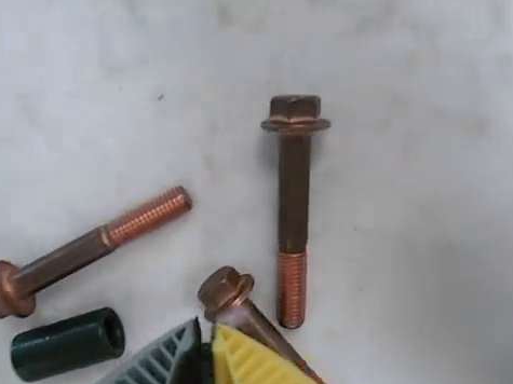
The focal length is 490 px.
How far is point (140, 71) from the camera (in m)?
0.162
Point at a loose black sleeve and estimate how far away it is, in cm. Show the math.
Position in the image: (68, 344)
Endpoints: (12, 362), (124, 328)
Size in the image = sqrt((124 - 12)**2 + (362 - 328)**2) = 117 px
Real size ~ 4.1 cm
Depth = focal length * real size / size in the image = 490 * 4.1 / 117 = 17.2 cm
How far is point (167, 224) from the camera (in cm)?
17.2
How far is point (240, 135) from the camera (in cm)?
16.3
